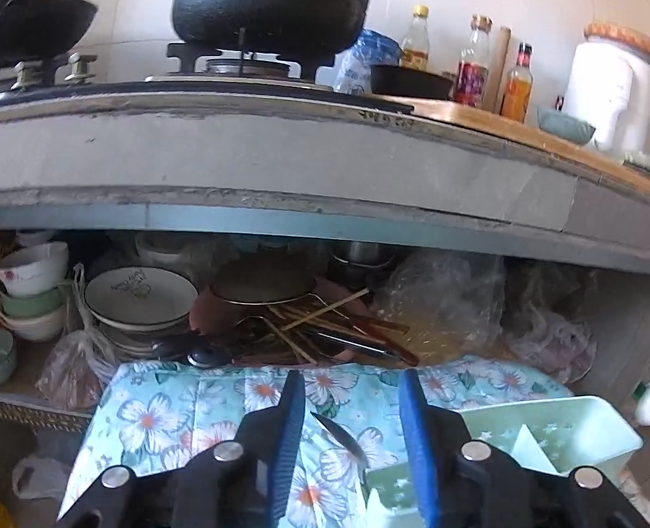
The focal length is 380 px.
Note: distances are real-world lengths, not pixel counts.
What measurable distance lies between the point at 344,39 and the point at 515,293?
559 millimetres

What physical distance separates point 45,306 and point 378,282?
574mm

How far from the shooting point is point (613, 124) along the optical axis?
1.873 ft

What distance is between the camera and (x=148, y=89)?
23.4 cm

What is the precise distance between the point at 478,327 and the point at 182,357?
45.0 cm

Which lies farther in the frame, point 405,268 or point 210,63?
point 405,268

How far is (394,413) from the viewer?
36.2 centimetres

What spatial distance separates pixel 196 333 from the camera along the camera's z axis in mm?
447

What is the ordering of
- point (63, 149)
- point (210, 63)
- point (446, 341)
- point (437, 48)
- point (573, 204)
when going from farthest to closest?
1. point (437, 48)
2. point (446, 341)
3. point (210, 63)
4. point (573, 204)
5. point (63, 149)

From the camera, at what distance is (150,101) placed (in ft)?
0.723

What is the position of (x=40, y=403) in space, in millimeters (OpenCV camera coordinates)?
(-435, 199, 423)

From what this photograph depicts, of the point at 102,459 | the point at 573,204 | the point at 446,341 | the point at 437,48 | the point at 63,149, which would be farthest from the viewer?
the point at 437,48

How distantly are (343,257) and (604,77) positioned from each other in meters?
0.702

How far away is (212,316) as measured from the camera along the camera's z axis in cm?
53.5

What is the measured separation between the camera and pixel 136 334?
1.629ft

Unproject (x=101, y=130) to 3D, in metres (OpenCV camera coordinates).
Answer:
(-0.157, -0.095, 0.221)

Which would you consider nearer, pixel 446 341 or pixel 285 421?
pixel 285 421

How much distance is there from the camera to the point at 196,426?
316 millimetres

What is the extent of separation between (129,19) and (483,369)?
938 millimetres

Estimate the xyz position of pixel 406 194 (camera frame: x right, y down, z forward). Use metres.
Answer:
(0.060, -0.052, 0.273)

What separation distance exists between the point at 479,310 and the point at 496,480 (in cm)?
56.3

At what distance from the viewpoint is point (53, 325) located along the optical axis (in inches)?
20.40
